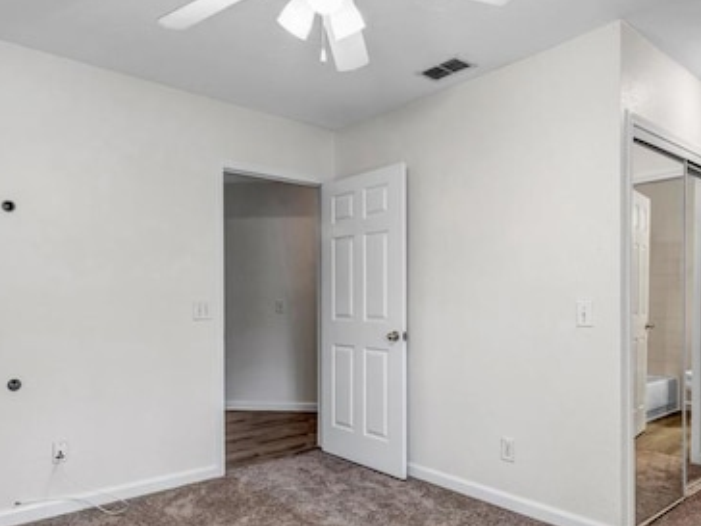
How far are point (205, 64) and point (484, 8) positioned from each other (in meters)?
1.48

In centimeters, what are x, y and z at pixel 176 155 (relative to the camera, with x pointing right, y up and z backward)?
(-105, 64, -334)

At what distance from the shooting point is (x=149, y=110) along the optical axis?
3.25 metres

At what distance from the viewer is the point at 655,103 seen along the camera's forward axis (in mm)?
2826

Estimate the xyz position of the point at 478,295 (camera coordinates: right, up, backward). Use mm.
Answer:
(728, -196, -3100)

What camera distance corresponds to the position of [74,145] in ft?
9.72

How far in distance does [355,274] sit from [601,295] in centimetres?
168

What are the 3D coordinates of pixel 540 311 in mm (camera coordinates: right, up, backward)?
(973, -256, -2794)

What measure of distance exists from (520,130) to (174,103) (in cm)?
202

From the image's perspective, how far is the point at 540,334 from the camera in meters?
2.79

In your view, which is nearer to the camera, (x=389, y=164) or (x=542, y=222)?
(x=542, y=222)

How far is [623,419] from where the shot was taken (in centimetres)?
247

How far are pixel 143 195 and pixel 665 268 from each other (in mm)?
2941

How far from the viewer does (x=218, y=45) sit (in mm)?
2794

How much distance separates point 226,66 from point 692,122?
8.57 feet

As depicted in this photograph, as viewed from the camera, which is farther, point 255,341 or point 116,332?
point 255,341

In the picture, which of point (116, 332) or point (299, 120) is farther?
point (299, 120)

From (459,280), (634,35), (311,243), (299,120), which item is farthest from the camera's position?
(311,243)

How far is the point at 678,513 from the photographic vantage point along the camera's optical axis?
281 cm

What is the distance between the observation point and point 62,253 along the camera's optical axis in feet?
9.41

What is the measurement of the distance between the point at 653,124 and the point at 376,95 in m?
1.55

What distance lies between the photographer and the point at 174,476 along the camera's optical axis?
3.16 m

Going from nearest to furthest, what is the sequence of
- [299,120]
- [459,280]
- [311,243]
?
[459,280] → [299,120] → [311,243]
